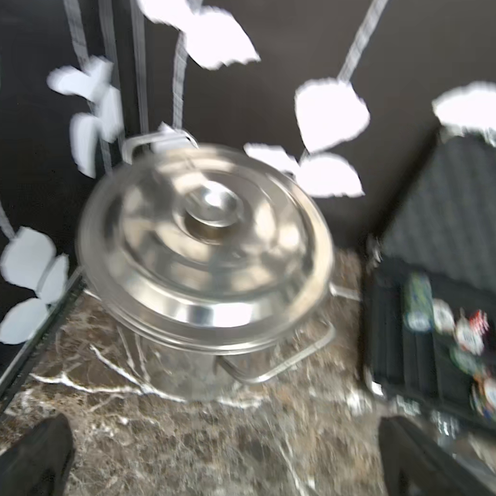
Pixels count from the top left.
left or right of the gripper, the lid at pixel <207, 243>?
Left
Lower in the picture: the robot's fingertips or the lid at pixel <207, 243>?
The robot's fingertips
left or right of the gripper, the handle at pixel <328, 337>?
Right
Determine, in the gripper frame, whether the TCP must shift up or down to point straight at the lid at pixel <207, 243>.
Down
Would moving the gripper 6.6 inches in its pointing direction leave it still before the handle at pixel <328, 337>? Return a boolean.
True
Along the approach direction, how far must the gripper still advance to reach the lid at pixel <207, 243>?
About 8.7 inches
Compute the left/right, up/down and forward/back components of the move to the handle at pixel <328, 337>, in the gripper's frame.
Right 5.9 inches, then down 8.9 inches, then forward 11.6 inches
